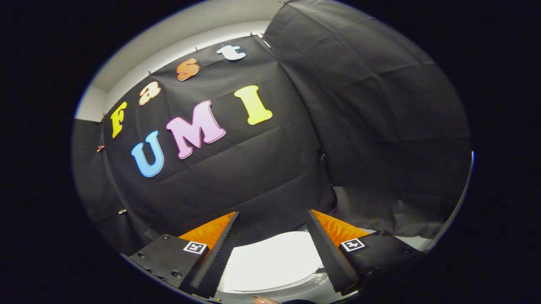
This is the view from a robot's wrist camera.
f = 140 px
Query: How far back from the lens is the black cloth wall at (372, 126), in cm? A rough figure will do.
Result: 54 cm
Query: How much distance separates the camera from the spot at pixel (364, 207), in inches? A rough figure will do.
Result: 28 in
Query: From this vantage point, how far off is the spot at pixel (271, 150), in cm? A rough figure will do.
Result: 80 cm
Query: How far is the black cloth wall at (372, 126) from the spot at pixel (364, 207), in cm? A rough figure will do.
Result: 59 cm
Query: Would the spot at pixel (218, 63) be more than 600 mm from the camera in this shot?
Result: yep
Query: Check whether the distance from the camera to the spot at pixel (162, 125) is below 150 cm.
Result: yep
